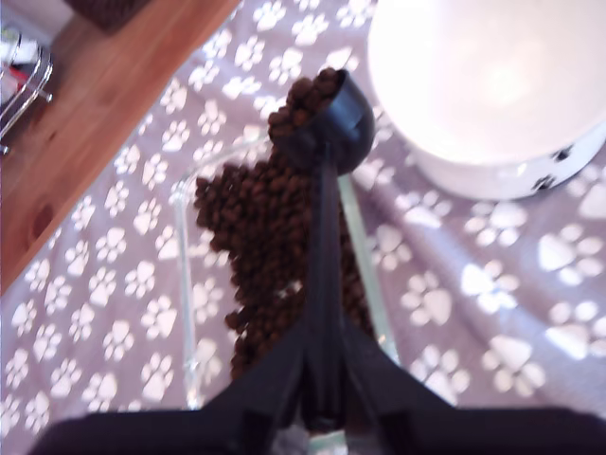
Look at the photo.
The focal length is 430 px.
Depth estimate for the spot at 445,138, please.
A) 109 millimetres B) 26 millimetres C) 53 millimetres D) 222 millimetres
D
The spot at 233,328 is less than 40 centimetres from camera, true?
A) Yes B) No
A
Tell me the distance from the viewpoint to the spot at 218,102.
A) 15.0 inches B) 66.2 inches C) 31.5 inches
A
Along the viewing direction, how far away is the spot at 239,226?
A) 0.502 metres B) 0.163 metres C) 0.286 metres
C
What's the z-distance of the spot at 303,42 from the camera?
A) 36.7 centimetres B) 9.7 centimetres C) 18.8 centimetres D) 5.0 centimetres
A
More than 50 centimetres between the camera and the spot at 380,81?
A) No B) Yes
A
